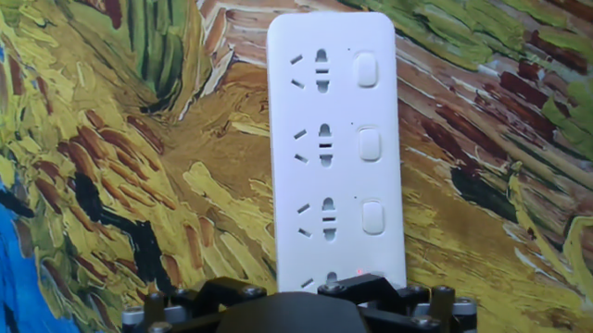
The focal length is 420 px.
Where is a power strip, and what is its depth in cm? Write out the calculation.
Position in the image: (332, 77)
Edges: (271, 154), (399, 148)
Size in pixels = sqrt((399 - 271)**2 + (154 - 148)**2) = 128 px
Actual size ~ 7.3 cm
Depth = focal length * actual size / size in pixels = 420 * 7.3 / 128 = 24.0 cm
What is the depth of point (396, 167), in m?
0.238
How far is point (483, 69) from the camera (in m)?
0.272
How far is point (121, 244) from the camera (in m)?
0.251
